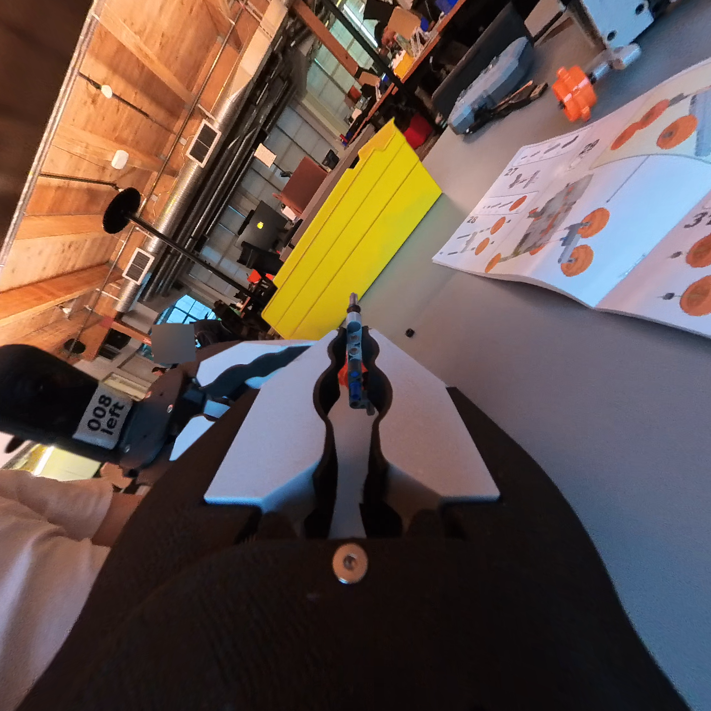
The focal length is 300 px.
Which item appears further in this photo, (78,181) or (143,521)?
(78,181)

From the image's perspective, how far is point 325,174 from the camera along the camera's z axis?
2.56 metres

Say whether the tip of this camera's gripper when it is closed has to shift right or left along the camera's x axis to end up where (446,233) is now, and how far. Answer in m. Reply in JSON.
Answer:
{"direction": "right", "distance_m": 0.097}

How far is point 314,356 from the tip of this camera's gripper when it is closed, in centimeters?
4.7

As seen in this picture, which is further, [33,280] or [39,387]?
[33,280]

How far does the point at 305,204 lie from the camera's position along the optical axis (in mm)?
2578

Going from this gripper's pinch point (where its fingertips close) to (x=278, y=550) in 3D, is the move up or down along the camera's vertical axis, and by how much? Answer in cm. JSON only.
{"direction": "down", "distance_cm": 4.7}

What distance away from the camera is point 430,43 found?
2.29m

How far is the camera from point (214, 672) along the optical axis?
4.0cm

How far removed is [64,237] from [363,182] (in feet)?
18.00

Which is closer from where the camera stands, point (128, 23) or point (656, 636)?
point (656, 636)

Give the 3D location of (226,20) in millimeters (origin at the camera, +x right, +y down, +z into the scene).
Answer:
(-1926, -4994, 4453)

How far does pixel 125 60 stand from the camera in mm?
3711

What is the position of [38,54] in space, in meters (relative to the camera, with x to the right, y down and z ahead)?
(-2.332, -2.215, 2.196)

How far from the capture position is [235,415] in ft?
0.28

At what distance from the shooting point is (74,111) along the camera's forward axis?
3475 millimetres

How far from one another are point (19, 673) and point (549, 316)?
0.38m

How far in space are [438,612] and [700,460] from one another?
0.10m

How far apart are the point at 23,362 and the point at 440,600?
225 mm

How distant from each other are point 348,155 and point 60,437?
5.144 feet

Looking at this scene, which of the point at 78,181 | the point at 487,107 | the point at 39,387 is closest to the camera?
the point at 39,387

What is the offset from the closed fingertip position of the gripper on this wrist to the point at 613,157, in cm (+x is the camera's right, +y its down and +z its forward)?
(13.9, -9.2, 0.6)

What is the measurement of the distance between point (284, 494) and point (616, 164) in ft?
0.71

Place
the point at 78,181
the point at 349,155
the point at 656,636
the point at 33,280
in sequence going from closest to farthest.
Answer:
the point at 656,636 → the point at 349,155 → the point at 78,181 → the point at 33,280

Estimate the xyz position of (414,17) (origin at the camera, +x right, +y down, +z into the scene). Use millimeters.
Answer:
(475, -2736, 2415)

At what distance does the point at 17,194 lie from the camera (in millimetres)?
2805

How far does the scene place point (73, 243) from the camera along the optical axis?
4.89 meters
